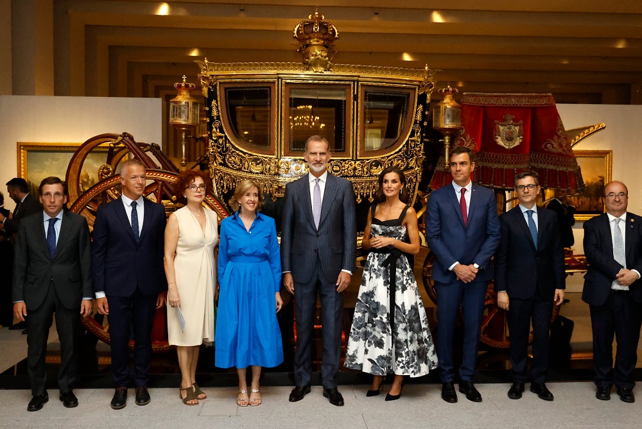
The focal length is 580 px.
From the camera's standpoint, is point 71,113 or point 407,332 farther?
point 71,113

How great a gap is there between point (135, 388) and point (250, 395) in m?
0.78

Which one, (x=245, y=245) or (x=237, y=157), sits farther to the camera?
(x=237, y=157)

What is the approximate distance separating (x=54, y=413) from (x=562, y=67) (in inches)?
482

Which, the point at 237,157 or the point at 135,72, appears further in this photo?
the point at 135,72

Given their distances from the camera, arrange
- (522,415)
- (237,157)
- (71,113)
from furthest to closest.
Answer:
(71,113) > (237,157) > (522,415)

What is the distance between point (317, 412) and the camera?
343 cm

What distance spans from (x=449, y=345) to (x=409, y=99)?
6.22ft

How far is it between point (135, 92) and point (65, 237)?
1069cm

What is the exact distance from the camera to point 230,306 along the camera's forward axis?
3.48 meters

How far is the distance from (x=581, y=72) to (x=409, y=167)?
35.3 feet

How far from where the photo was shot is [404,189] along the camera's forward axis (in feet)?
12.1

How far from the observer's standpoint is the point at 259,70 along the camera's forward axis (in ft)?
14.0

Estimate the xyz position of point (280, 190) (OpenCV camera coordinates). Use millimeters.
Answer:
(-301, -178, 4280)

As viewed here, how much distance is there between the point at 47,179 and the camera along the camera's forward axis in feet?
11.3

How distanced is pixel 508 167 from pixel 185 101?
2.53m

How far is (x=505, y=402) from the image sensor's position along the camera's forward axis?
360cm

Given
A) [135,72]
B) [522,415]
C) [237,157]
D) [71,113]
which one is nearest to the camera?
[522,415]

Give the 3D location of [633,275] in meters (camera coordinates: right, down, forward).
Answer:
(1.90, 0.37, 3.49)

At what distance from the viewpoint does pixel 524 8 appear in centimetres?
858

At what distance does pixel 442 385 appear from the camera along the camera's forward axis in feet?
12.2

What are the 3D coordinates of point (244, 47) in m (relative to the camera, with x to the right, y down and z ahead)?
(-1.44, -3.15, 10.98)

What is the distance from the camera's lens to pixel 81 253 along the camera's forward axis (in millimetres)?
3525
